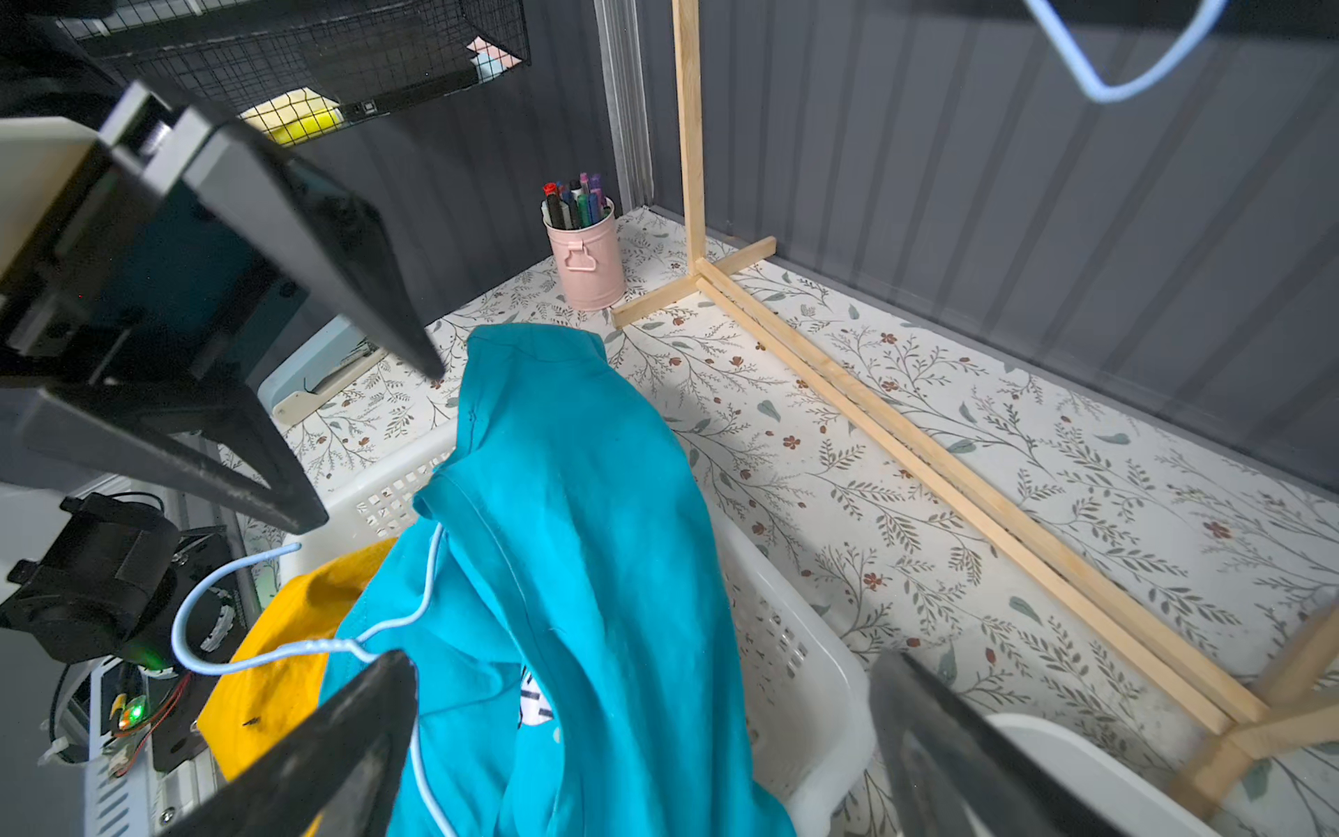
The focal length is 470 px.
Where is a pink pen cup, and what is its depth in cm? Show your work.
Position in the image: (588, 257)
Edge pixels: (556, 266), (619, 249)
Span in pixels = √((619 - 556)² + (266 - 249)²) = 65 px
True span ≈ 8.5 cm
Distance from the camera = focal length × true span / span in pixels = 470 × 8.5 / 65 = 61.5 cm
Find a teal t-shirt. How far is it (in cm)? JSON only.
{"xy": [579, 591], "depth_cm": 22.0}
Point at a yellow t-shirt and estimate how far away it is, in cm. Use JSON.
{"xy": [262, 702], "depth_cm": 25.3}
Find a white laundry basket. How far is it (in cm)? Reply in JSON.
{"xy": [806, 684], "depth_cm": 27.5}
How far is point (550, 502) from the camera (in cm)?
24.2
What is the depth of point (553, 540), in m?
0.23
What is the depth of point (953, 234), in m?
0.52
